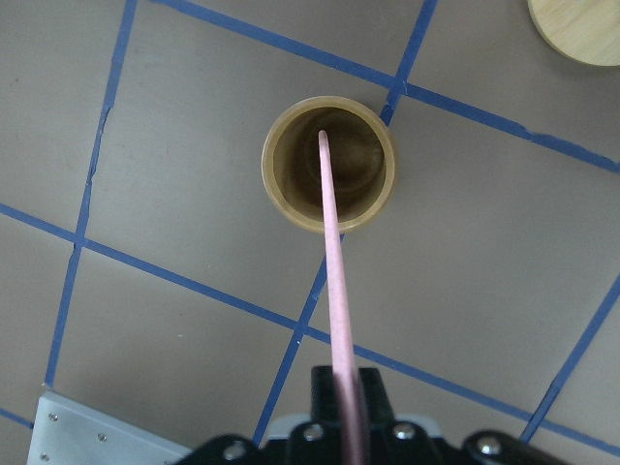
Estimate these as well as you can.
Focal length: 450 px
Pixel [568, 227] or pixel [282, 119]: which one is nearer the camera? pixel [282, 119]
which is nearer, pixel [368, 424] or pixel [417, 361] pixel [368, 424]
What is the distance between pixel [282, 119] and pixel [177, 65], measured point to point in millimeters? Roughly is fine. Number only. 179
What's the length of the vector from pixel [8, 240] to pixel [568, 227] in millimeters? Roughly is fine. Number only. 537
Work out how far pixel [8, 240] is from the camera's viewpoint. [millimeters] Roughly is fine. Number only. 461
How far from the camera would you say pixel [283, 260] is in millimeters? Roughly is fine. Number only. 421
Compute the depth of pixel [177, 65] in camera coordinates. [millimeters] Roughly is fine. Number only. 390
